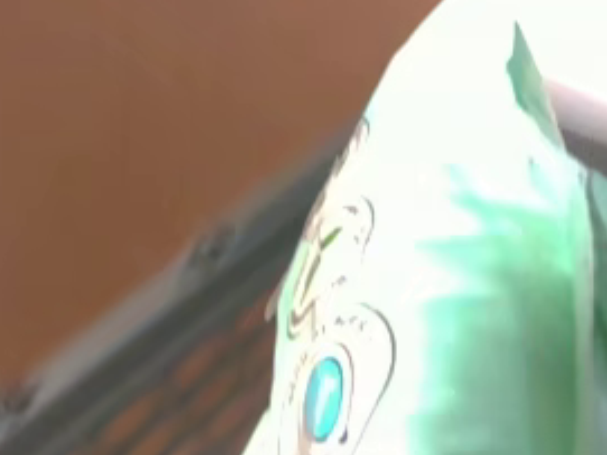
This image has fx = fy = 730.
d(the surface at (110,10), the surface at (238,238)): 0.133 m
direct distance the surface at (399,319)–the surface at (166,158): 0.362 m
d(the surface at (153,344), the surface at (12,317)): 0.089 m
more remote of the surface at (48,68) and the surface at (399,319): The surface at (48,68)
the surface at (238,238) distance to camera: 0.395 m
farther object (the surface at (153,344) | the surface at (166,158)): The surface at (166,158)
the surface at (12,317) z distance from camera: 0.399 m
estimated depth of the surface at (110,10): 0.377 m
